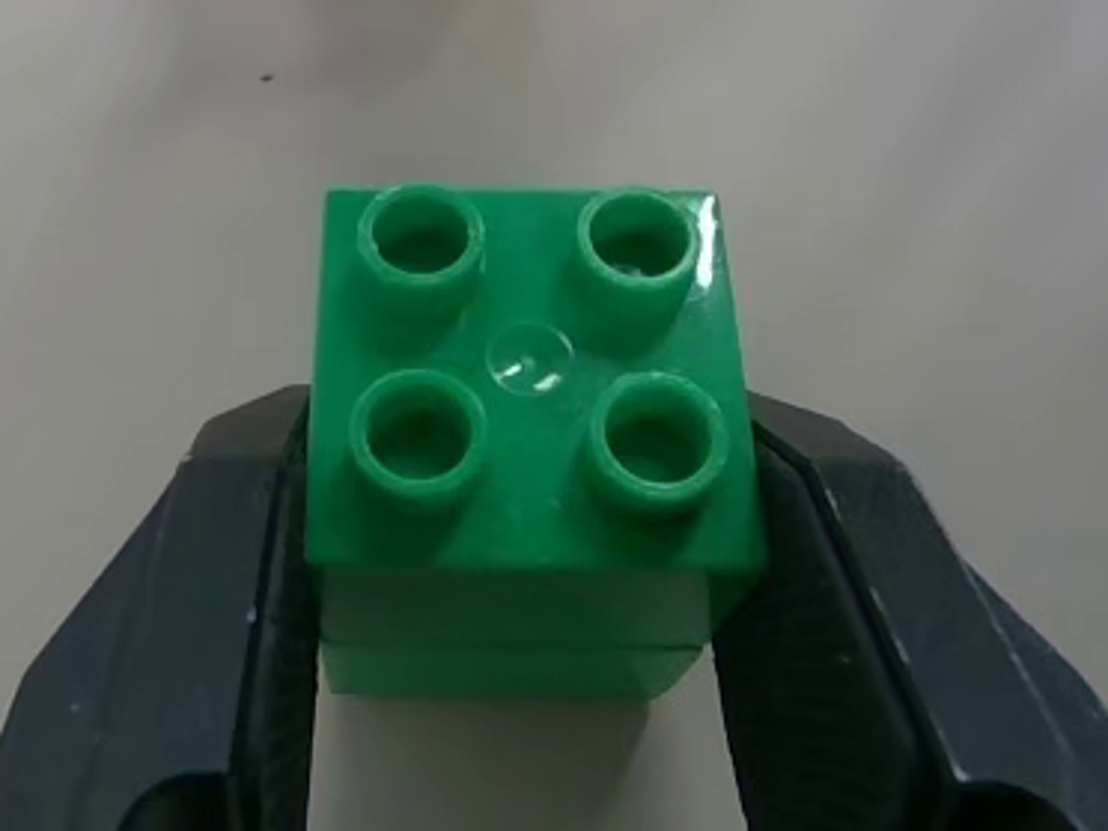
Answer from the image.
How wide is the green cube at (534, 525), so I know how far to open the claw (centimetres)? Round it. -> 3 centimetres
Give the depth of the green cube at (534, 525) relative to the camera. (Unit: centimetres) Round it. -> 8 centimetres
